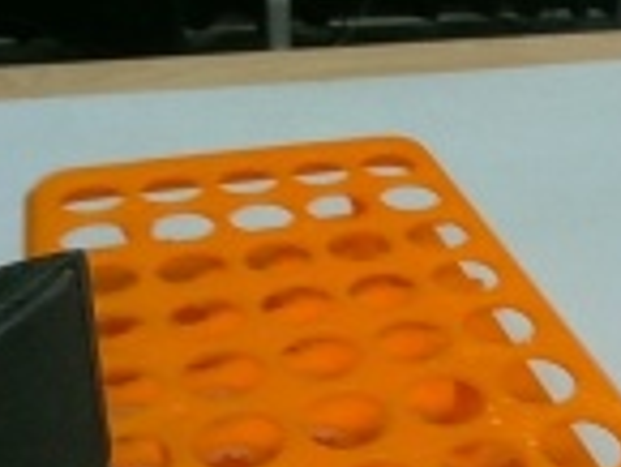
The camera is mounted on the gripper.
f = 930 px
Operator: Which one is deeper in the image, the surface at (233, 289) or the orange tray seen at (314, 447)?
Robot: the surface at (233, 289)
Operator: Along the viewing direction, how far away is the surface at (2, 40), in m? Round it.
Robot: 2.13 meters
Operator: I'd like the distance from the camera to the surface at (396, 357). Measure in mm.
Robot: 219 millimeters
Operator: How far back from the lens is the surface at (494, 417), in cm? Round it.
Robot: 20 centimeters
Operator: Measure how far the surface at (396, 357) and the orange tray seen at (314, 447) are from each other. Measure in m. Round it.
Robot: 0.03 meters
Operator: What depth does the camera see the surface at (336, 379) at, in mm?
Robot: 213 millimeters
